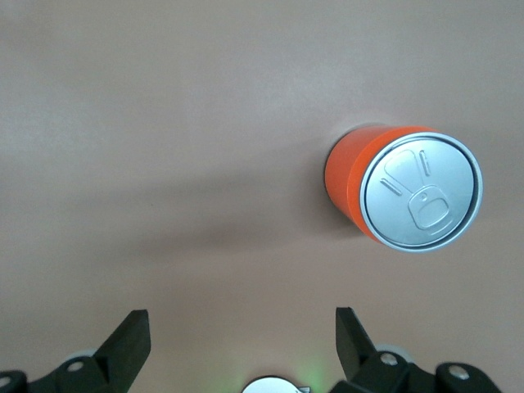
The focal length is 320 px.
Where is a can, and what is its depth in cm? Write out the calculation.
Position in the image: (406, 182)
Edges: (403, 126), (403, 250)
Size in the image = 250 − 126 = 124 px
True size ≈ 17.1 cm
Distance = focal length × true size / size in the image = 320 × 17.1 / 124 = 44.1 cm
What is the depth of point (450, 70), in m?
0.581
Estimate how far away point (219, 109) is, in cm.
59.9
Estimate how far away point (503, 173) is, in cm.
62.2
